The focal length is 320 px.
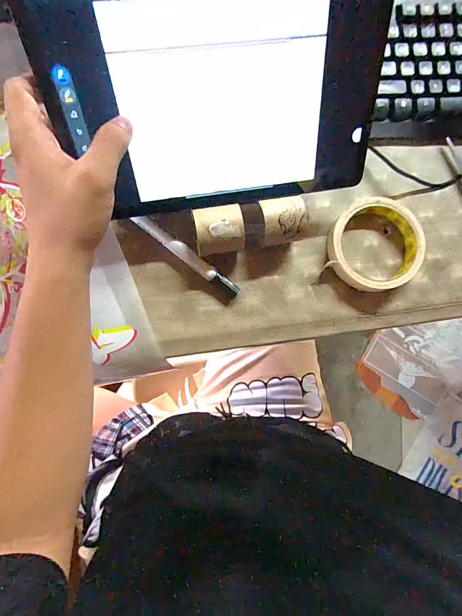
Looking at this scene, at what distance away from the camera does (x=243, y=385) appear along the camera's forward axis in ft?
1.685

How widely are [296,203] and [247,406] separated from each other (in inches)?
12.96

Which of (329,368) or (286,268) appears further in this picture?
(329,368)

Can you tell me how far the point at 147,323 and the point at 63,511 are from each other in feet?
0.530

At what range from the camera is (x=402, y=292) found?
0.329 m

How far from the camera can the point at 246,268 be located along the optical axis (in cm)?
32.3

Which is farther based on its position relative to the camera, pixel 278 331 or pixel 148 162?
pixel 278 331

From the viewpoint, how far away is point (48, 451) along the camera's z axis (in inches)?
9.30

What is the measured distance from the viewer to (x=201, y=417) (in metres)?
0.472

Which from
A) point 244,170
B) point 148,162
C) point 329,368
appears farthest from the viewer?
point 329,368

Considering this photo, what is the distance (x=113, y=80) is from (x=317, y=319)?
0.861 ft

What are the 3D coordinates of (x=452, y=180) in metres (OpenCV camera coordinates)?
(0.243, -0.140, 0.350)

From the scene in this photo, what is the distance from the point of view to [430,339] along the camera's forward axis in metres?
1.115

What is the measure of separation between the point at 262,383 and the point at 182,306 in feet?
0.796

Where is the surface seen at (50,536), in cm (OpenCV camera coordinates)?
(-13.2, 16.7, 23.2)

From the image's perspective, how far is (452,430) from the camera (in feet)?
3.610

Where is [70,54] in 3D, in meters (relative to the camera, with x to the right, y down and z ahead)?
(-0.105, -0.166, 0.209)

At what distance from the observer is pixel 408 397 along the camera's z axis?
1.127 meters

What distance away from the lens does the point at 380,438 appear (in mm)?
1112

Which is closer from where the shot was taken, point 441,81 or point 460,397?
point 441,81

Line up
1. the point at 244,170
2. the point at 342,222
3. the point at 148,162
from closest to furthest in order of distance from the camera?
the point at 148,162 < the point at 244,170 < the point at 342,222

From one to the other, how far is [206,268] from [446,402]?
3.835ft

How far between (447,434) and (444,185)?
1.074m
